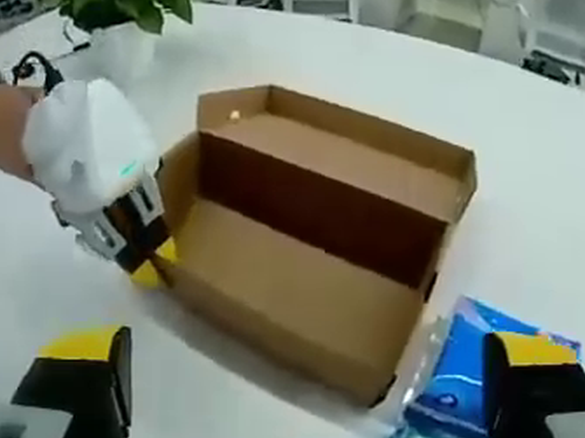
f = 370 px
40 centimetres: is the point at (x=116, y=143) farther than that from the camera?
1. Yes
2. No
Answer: 2
